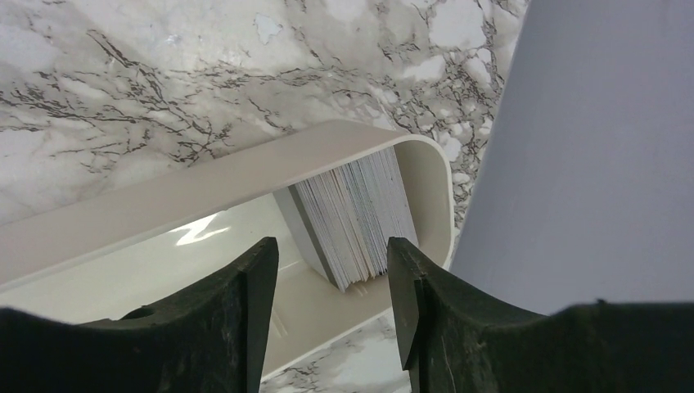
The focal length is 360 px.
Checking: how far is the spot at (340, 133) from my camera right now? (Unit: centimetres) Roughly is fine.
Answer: I'd estimate 21 cm.
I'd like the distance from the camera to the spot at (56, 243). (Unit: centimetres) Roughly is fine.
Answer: The depth is 14 cm.
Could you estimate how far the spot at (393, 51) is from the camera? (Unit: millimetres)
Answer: Its depth is about 249 mm.
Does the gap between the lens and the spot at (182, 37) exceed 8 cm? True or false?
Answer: true
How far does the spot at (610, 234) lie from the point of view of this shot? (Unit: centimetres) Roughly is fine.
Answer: Looks like 27 cm.
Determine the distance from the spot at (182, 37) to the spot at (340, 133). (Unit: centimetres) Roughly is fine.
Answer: I'd say 10 cm.
